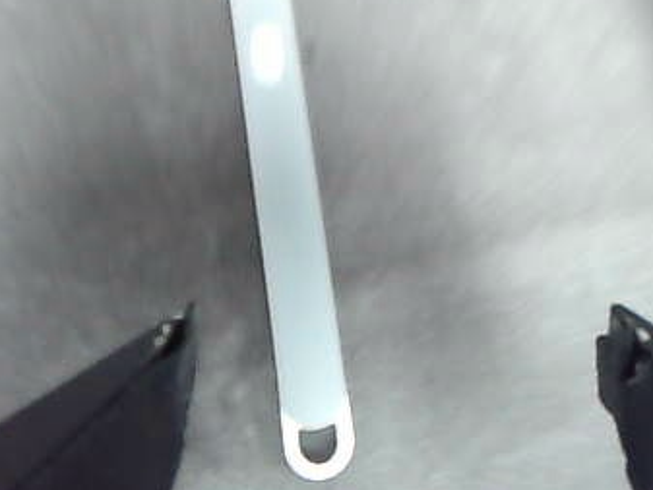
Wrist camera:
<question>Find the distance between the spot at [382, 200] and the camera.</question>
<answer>around 28.0 centimetres</answer>
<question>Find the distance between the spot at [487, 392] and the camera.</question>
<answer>around 26.7 centimetres</answer>
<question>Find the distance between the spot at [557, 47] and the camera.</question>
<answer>around 30.9 centimetres</answer>
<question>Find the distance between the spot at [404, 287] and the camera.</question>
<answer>around 27.3 centimetres</answer>
